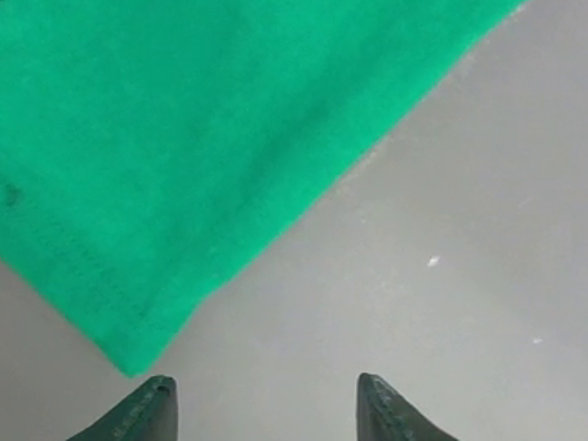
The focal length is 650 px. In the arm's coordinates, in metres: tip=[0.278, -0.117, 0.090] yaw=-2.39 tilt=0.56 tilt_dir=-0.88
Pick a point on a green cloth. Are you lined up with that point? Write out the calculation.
Green cloth: at (124, 92)
Going straight down, the gripper lands at: (258, 295)
Gap right in the image ≈ -0.040 m
Gap up in the image ≈ 0.066 m
Image right, in the arm's axes = (cos(yaw), sin(yaw)) = (cos(-2.39), sin(-2.39)) = (-0.731, -0.683)
Image up, in the arm's axes = (-sin(yaw), cos(yaw)) = (0.683, -0.731)
Move = gap right × image right + gap up × image up = -0.040 × (-0.731, -0.683) + 0.066 × (0.683, -0.731) = (0.074, -0.021) m
Target = tip + move = (0.278, -0.117) + (0.074, -0.021) = (0.352, -0.138) m
Length of the move = √(0.074² + (-0.021)²) = 0.077 m
Lined up (within 0.02 m)? 0.077 ≥ 0.02, so no
